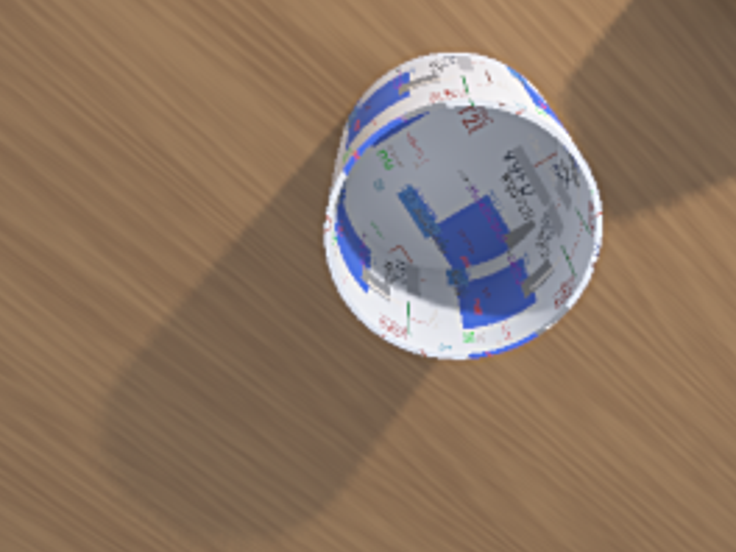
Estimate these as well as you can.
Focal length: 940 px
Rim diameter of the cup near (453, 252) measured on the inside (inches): 4
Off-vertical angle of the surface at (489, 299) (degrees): 1
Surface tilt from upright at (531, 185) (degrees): 90
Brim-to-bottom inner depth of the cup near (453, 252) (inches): 3
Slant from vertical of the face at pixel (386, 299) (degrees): 1
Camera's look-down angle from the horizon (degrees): 66
